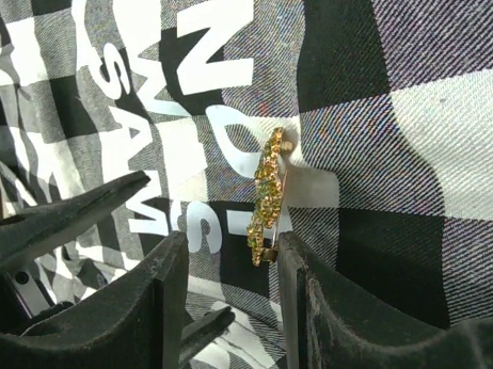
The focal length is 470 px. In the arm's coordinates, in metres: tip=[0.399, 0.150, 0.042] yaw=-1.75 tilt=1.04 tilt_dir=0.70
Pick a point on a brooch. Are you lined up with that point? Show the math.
Brooch: pixel (267, 196)
Where the gripper would land if lowered straight down: (264, 229)
Offset right in the picture ~ -0.002 m
Offset up in the picture ~ 0.011 m
Picture right, in the arm's axes = (cos(yaw), sin(yaw)) = (cos(-1.75), sin(-1.75)) = (-0.178, -0.984)
Picture up, in the arm's axes = (-sin(yaw), cos(yaw)) = (0.984, -0.178)
Move = offset right * picture right + offset up * picture up = -0.002 * (-0.178, -0.984) + 0.011 * (0.984, -0.178) = (0.011, 0.000) m
New position = tip + move = (0.399, 0.150) + (0.011, 0.000) = (0.410, 0.150) m
Length of the move = sqrt(0.011**2 + 0.000**2) = 0.011 m
Lined up (within 0.02 m)? 0.011 < 0.02, so yes
